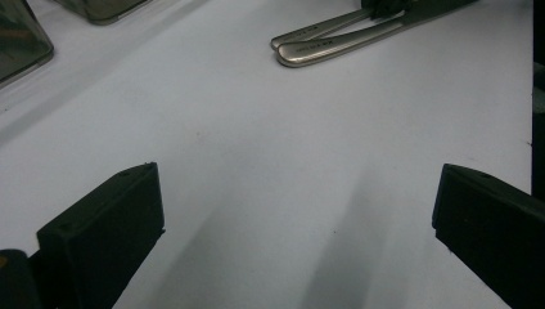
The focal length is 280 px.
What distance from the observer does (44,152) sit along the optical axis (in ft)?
0.419

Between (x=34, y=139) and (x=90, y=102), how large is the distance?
0.100 ft

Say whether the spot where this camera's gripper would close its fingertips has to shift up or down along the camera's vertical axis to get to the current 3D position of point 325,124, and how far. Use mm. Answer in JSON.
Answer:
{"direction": "up", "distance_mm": 25}

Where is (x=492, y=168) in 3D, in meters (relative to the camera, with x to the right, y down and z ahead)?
(0.123, 0.007, 0.155)

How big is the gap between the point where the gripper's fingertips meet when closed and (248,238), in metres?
0.035

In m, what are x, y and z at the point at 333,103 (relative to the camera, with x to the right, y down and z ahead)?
(0.036, -0.030, 0.166)

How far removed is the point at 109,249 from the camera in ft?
0.208

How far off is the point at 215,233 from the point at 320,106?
3.66 inches

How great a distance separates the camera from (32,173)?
12.2cm

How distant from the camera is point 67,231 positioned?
0.177ft

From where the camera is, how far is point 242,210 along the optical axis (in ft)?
0.410

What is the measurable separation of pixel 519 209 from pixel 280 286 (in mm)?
81

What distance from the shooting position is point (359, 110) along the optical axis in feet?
0.545

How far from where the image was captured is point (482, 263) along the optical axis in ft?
0.238

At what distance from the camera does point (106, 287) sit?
63 mm

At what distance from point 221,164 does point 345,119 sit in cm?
7.5

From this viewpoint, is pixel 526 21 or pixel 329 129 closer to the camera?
pixel 329 129

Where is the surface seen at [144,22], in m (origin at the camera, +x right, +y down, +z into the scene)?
(-0.085, -0.088, 0.184)

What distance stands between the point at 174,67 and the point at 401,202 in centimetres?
14.6

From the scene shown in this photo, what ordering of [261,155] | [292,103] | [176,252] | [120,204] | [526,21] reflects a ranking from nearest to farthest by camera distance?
[120,204]
[176,252]
[261,155]
[292,103]
[526,21]

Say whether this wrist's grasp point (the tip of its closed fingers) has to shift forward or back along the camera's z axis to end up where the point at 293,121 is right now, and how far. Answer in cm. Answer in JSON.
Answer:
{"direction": "forward", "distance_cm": 4.2}

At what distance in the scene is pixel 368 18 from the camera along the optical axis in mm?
217

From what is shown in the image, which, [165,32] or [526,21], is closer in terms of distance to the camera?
[165,32]

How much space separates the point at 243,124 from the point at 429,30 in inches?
7.05

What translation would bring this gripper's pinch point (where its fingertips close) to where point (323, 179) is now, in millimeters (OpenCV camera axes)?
(15, 5, 25)

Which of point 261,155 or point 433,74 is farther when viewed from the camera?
point 433,74

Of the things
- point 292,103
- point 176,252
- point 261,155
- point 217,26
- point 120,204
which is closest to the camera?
point 120,204
